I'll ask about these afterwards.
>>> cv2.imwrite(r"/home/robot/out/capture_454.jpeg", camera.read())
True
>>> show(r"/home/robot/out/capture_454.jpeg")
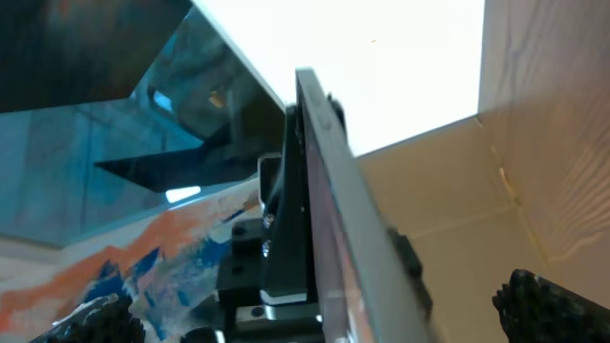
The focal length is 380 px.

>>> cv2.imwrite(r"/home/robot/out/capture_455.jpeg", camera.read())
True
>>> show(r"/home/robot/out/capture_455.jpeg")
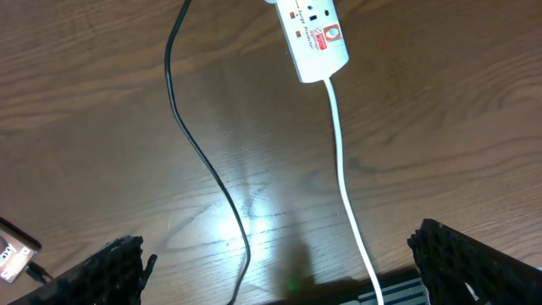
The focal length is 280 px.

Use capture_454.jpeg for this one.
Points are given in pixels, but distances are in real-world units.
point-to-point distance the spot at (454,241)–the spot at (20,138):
86.4 cm
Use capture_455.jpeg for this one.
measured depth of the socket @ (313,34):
32.8 cm
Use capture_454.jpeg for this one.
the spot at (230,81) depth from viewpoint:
65.8 cm
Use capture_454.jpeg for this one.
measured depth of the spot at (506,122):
64.2 cm
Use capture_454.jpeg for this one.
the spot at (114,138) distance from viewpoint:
74.5 cm
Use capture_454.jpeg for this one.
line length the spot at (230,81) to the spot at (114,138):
27.9 cm
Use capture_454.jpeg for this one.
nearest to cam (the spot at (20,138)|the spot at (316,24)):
the spot at (316,24)
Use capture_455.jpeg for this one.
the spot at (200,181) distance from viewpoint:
39.0 cm
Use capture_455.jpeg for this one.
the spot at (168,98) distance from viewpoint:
36.3 cm
